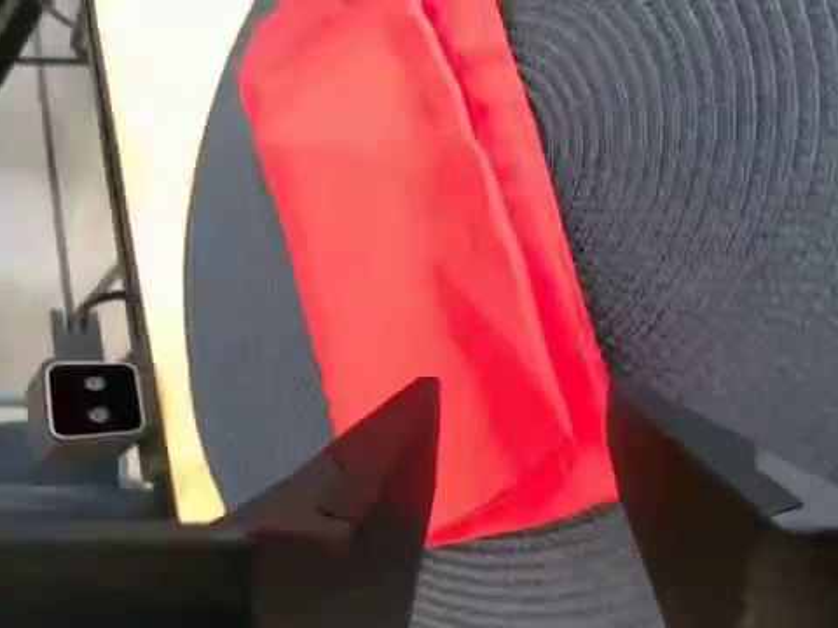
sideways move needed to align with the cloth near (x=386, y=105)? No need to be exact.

Probably 2 in to the left.

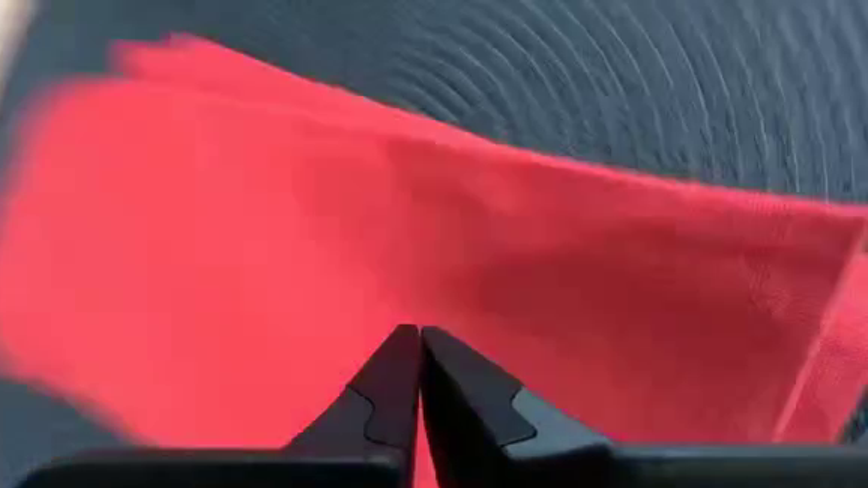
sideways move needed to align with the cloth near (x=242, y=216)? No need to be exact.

Probably 2 in to the left.

